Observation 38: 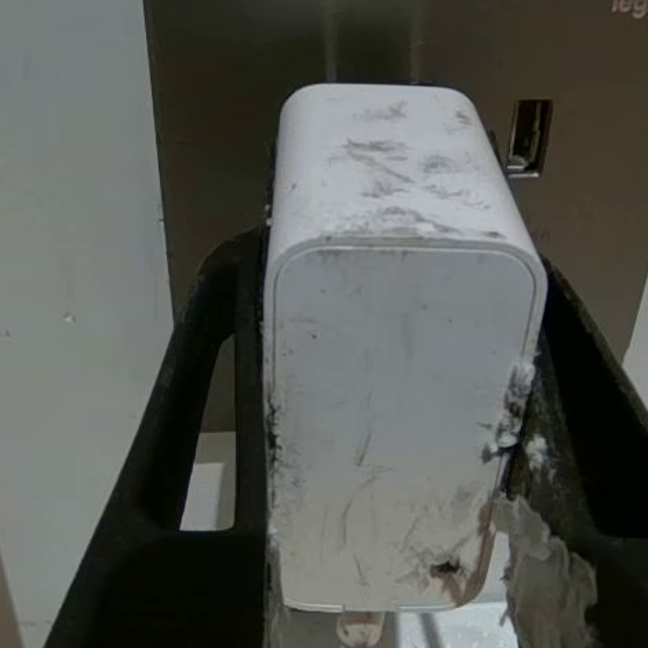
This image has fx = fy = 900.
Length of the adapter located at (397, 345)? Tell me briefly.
I'd guess 73 mm.
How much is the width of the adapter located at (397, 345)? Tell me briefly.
Probably around 31 mm.
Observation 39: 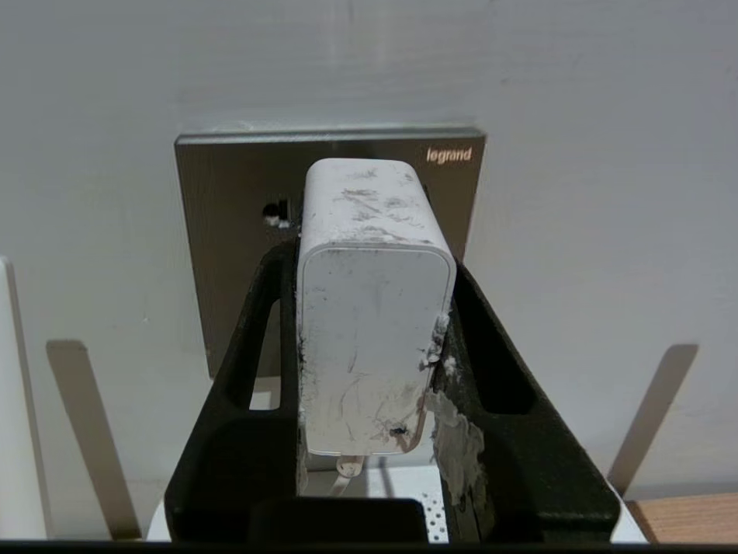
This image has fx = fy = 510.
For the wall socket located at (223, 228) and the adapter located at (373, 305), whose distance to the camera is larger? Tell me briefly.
I'd go with the wall socket.
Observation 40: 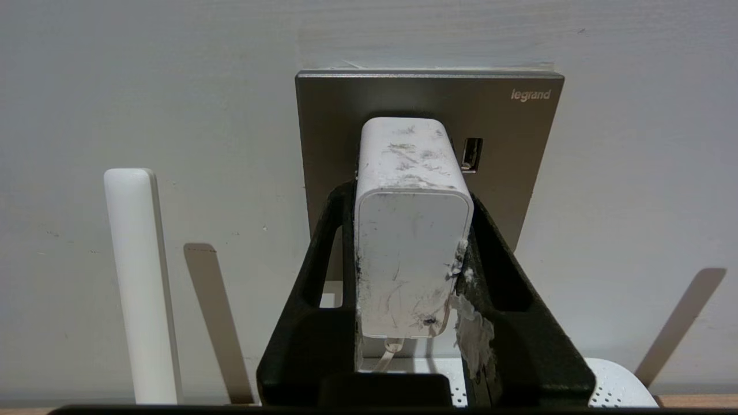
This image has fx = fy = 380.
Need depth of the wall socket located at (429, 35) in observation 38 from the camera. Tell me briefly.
Approximately 140 mm.
